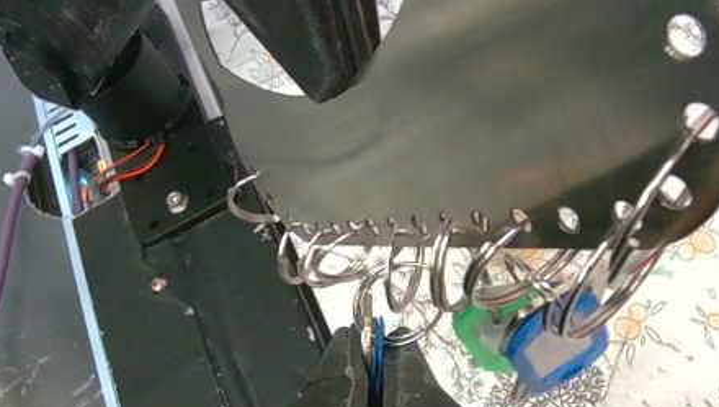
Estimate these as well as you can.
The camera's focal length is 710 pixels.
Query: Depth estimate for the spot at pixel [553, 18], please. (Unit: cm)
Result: 7.6
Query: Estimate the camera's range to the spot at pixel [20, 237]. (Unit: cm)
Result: 48.9
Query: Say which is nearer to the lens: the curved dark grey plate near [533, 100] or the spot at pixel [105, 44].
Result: curved dark grey plate near [533, 100]
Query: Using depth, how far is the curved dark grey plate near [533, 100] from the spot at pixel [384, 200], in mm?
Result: 52
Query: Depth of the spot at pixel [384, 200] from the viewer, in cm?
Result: 13.3
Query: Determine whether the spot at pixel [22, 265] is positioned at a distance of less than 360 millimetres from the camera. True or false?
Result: False.
